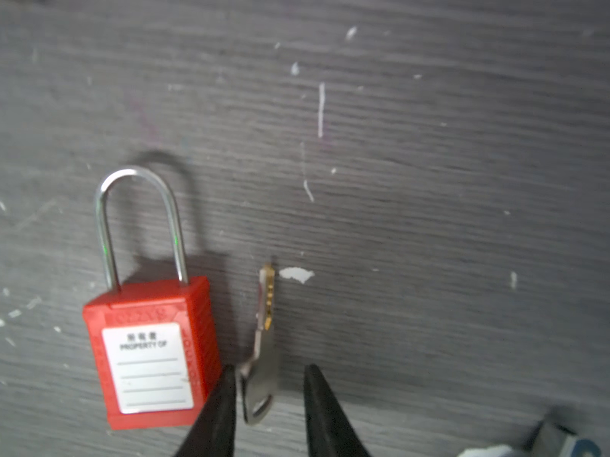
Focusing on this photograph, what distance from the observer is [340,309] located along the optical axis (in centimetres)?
10.4

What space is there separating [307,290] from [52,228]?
105 mm

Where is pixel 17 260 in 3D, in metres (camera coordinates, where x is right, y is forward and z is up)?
(-0.119, 0.092, -0.012)

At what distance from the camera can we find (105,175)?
0.090 meters

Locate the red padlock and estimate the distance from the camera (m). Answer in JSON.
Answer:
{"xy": [153, 357], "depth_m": 0.081}

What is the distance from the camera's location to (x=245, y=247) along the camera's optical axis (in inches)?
3.85

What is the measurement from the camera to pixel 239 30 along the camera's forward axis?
0.284 ft

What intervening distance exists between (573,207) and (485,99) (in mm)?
49

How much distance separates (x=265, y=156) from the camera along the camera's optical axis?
0.306 feet

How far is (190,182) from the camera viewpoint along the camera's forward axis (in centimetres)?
9.3

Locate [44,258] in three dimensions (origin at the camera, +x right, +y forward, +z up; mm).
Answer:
(-107, 93, -12)

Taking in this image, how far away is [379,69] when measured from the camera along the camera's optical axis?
0.302 ft

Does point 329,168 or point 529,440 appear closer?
point 329,168

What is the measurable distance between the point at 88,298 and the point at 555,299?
18.4 cm

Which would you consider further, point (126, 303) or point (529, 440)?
point (529, 440)

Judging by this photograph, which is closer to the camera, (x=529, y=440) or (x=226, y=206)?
(x=226, y=206)

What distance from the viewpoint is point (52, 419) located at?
10.3 cm

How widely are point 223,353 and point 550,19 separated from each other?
0.520 feet
